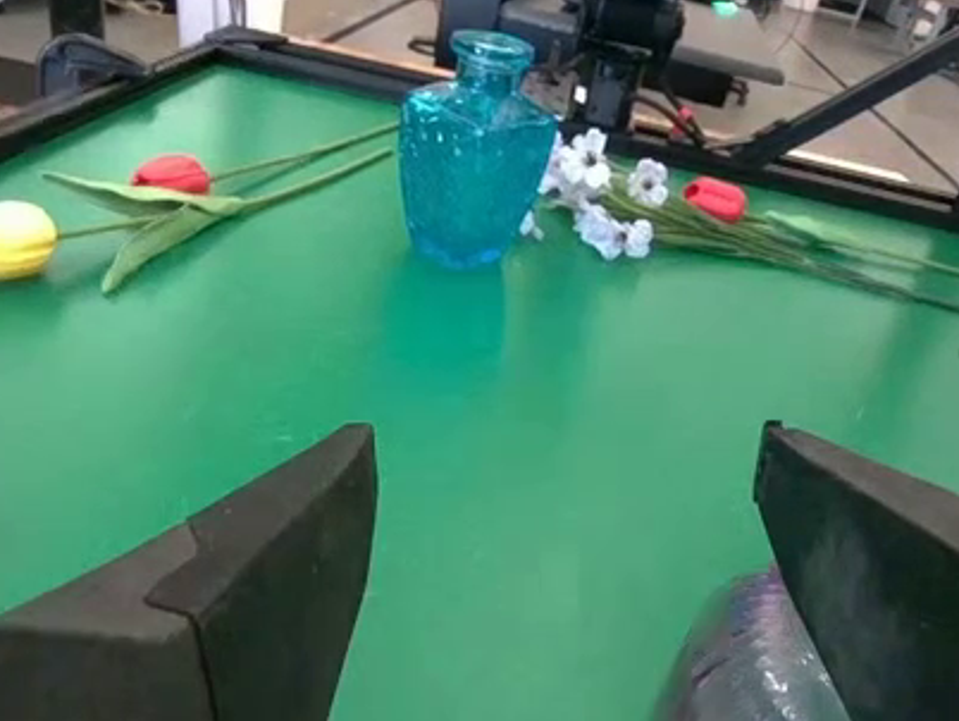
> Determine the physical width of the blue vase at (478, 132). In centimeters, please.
about 8.3 centimetres
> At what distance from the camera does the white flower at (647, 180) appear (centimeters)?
about 55.4 centimetres
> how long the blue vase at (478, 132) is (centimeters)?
about 13.2 centimetres
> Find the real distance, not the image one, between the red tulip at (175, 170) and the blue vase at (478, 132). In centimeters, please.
about 17.9 centimetres
